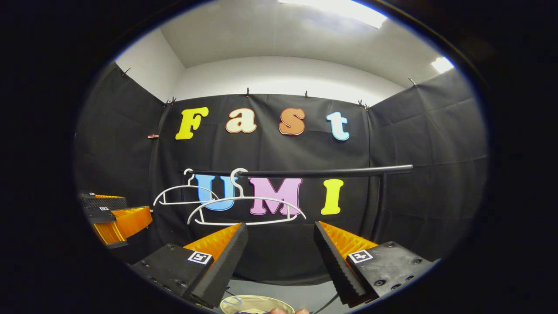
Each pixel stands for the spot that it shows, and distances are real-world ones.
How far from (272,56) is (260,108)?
1328 millimetres

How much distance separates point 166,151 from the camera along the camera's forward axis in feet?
2.764

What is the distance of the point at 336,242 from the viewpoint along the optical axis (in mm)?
91

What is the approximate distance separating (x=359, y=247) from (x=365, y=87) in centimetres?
215.6

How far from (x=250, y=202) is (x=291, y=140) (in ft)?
1.873

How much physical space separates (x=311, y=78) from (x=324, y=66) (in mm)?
460

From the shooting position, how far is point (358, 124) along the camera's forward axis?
1.069 m

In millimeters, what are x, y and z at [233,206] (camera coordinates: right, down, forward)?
(-317, 349, 859)

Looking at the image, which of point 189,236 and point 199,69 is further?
point 199,69

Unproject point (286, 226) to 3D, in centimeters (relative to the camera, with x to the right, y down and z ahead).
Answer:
(4.6, 51.1, 85.3)

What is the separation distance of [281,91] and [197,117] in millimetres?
827

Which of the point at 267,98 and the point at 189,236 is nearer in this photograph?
the point at 189,236

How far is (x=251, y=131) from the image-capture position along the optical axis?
98.6 cm

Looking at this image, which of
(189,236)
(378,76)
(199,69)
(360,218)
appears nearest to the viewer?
(189,236)

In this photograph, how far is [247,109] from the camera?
3.344 ft

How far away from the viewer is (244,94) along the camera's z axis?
1.054 meters

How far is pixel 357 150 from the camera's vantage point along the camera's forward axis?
3.351 ft

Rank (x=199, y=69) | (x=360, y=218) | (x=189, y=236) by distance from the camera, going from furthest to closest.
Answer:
(x=199, y=69) → (x=360, y=218) → (x=189, y=236)

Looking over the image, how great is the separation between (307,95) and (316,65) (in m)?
0.959

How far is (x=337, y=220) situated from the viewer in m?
0.891

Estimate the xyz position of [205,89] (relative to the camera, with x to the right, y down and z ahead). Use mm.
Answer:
(-829, -902, 1196)

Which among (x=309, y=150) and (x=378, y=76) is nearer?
(x=309, y=150)

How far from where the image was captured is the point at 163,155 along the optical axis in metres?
0.829
